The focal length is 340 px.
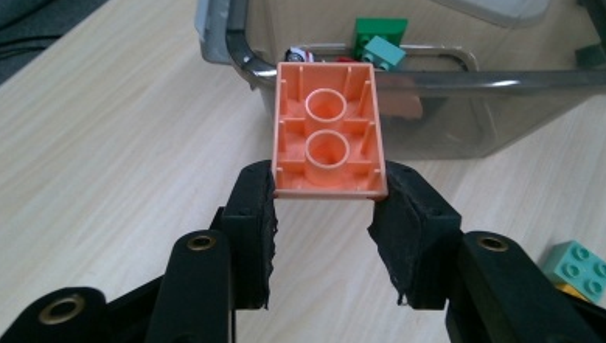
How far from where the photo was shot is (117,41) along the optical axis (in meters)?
0.34

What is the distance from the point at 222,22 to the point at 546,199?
0.28 metres

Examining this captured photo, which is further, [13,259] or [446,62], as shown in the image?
[446,62]

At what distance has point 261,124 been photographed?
303 millimetres

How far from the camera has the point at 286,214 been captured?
27.1 cm

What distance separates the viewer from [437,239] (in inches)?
2.91

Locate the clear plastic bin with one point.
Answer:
(465, 118)

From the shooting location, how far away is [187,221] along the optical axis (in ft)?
0.88

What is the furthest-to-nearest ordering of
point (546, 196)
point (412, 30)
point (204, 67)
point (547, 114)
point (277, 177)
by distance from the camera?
point (412, 30)
point (204, 67)
point (546, 196)
point (547, 114)
point (277, 177)

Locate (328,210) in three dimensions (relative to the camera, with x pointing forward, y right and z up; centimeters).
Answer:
(27.3, 2.0, -3.1)

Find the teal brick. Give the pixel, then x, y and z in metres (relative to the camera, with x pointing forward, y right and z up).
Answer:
(581, 269), at (0.240, 0.197, -0.069)

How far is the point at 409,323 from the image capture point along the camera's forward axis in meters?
0.24

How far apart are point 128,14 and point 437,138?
0.34 m

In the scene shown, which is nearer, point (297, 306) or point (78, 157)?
point (297, 306)

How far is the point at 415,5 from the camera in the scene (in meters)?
0.36

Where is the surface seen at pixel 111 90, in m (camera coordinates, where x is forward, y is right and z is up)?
(0.314, -0.182, 0.076)

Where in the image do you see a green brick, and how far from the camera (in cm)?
(381,28), 30.4 cm

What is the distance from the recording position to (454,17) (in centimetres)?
36.0

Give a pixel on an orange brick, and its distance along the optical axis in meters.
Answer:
[327,129], 0.106 meters

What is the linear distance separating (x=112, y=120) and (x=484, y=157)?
1.089 ft

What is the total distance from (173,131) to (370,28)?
0.654 ft
